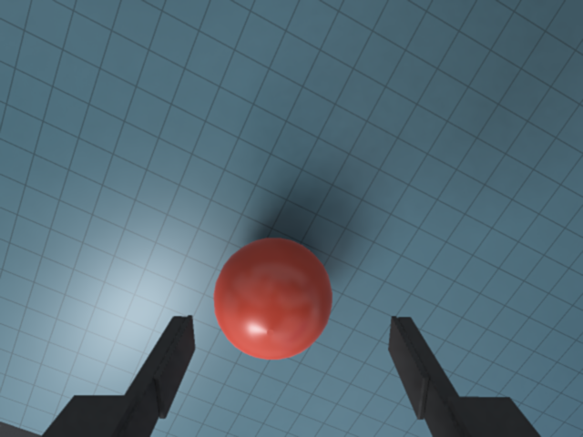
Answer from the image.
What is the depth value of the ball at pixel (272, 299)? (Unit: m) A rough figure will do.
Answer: roughly 0.13 m
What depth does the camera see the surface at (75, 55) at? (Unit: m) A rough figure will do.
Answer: roughly 0.16 m
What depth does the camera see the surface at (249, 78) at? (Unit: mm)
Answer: roughly 159 mm
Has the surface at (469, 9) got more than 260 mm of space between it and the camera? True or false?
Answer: false
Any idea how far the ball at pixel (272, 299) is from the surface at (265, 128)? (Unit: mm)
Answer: roughly 84 mm
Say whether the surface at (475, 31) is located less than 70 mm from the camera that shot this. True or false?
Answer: false
